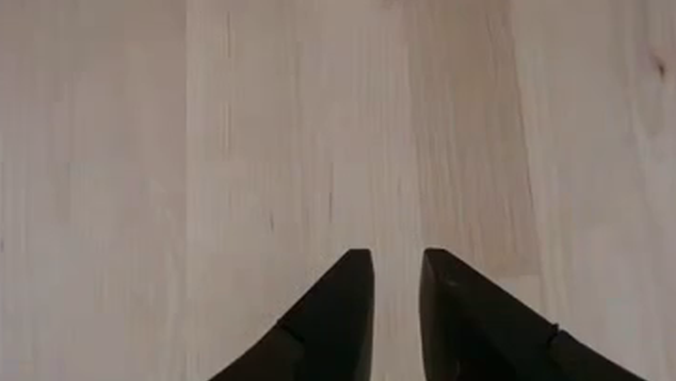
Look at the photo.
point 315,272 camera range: 24.0 centimetres
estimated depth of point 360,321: 7.8 centimetres
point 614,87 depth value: 26.1 centimetres
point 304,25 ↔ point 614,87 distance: 13.7 centimetres
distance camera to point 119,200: 24.3 centimetres
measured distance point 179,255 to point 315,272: 5.3 centimetres
